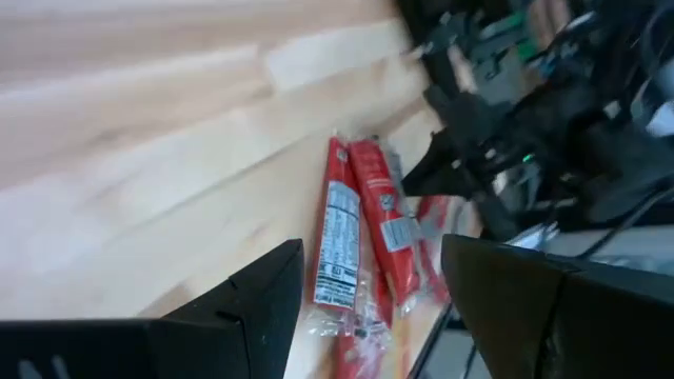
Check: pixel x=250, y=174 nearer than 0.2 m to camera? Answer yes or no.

No

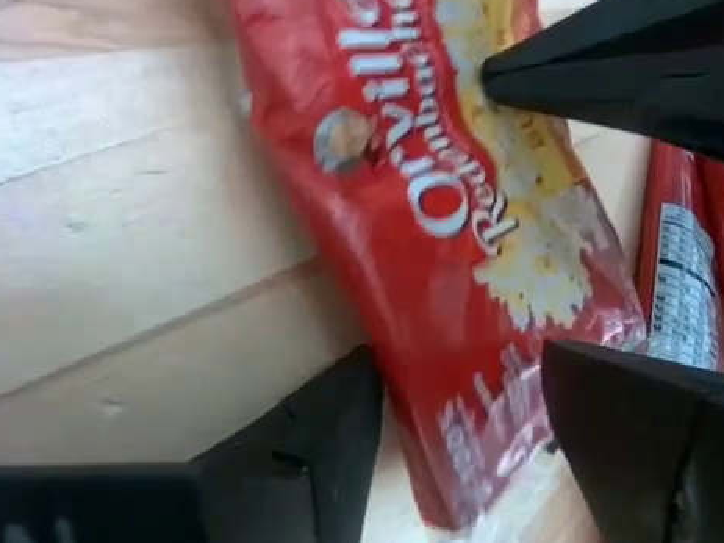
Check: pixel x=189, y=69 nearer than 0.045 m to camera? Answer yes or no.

No

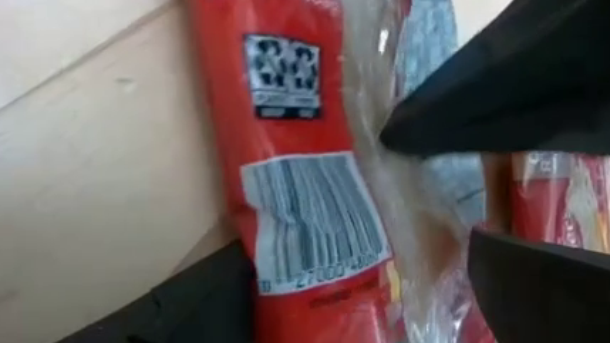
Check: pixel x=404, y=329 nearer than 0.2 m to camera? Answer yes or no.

Yes

